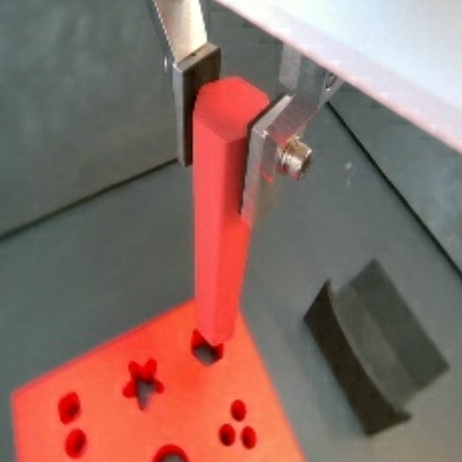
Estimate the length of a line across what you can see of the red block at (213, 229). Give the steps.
Physical size ≈ 15.9 cm
Opposite edges: (199, 329), (235, 79)
Size in the image = √((235 - 199)² + (329 - 79)²) = 253 px
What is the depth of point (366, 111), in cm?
55.2
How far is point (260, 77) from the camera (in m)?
0.504
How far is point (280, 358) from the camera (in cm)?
37.1
